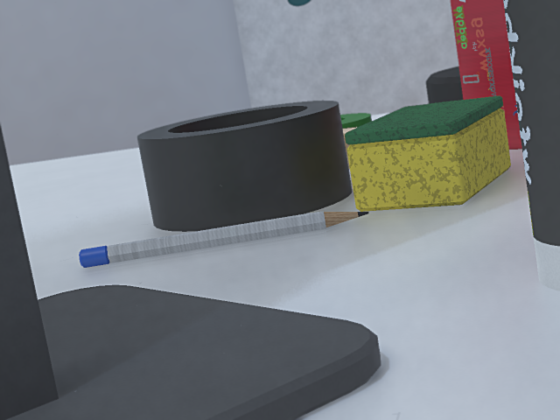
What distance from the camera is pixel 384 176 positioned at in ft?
1.703

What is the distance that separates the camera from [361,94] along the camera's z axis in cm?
448.2

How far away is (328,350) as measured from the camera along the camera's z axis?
11.68 inches

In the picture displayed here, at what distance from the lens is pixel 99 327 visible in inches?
14.16

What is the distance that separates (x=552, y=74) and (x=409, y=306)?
88mm

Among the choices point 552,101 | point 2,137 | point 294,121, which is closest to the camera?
point 2,137

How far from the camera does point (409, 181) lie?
514 mm

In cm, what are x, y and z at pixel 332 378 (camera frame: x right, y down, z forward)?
(1.3, 4.4, 28.4)

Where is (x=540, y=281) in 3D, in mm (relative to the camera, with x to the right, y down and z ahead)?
(86, 24, 363)

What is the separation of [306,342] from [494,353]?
5.2 cm

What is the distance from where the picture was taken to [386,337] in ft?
1.090

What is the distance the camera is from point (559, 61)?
12.92 inches

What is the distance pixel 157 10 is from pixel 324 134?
3.733 meters

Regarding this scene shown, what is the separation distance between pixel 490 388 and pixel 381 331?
0.066 m

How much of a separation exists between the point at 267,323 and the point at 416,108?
269 millimetres

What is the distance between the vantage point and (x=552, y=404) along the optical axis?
261 mm

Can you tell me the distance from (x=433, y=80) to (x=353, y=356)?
0.532m

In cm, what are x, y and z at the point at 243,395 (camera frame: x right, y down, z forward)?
(-0.9, 4.6, 27.3)

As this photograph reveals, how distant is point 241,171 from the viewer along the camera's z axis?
21.19 inches

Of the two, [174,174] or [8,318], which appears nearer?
[8,318]

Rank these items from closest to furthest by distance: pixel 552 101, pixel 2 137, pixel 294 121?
pixel 2 137
pixel 552 101
pixel 294 121

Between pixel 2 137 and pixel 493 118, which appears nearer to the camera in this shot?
pixel 2 137

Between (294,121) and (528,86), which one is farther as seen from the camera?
(294,121)
